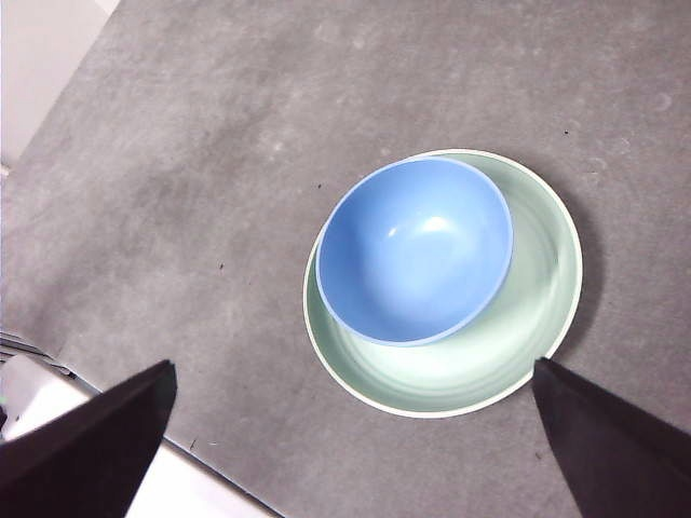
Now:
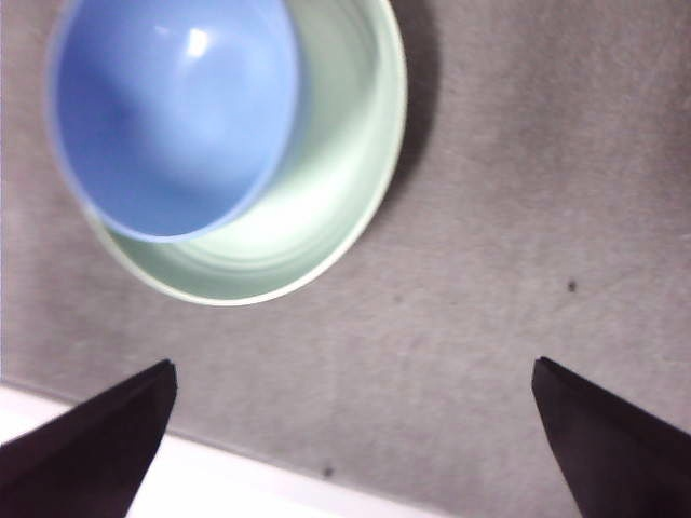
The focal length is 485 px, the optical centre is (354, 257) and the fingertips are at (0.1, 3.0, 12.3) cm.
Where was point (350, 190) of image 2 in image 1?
[515, 354]
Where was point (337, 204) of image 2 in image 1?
[501, 362]
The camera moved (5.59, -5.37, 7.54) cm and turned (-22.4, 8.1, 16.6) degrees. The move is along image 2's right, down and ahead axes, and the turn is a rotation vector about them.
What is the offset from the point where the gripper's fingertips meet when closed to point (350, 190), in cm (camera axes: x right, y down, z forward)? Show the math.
In image 1: (515, 354)
Lens distortion: small
Without the rotation = (515, 354) rotated by (22.4, -8.1, -16.6) degrees = (437, 125)
Disparity in x = 437 - 350 = 87 px
Pixels from centre = 437 - 354 = 83 px
Depth = (focal length · move right - pixels from centre · move ahead) / disparity = (485 · 5.59 - 83 · 7.54) / 87 = (2711.15 - 625.82) / 87 = 2085.33 / 87 = 24.0 cm
Right of the camera = (x - centre x) · depth / focal length = (350 - 354) · 24.0 / 485 = -0.2 cm
Down from the camera = (y - centre y) · depth / focal length = (190 - 257) · 24.0 / 485 = -3.3 cm
Offset = (right, down, depth) - fingertips = (-0.2, -3.3, 24.0) - (0.1, 3.0, 12.3) = (-0.3, -6.3, 11.7) cm
Is that point where the fingertips would close? no
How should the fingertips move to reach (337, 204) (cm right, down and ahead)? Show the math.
In image 1: (501, 362)
Lens distortion: small
Without the rotation = (501, 362) rotated by (22.4, -8.1, -16.6) degrees = (425, 136)
Disparity in x = 425 - 337 = 88 px
Pixels from centre = 425 - 354 = 71 px
Depth = (focal length · move right - pixels from centre · move ahead) / disparity = (485 · 5.59 - 71 · 7.54) / 88 = (2711.15 - 535.34) / 88 = 2175.81 / 88 = 24.7 cm
Right of the camera = (x - centre x) · depth / focal length = (337 - 354) · 24.7 / 485 = -0.9 cm
Down from the camera = (y - centre y) · depth / focal length = (204 - 257) · 24.7 / 485 = -2.7 cm
Offset = (right, down, depth) - fingertips = (-0.9, -2.7, 24.7) - (0.1, 3.0, 12.3) = (-1.0, -5.7, 12.4) cm
Is that point where the fingertips would close? no
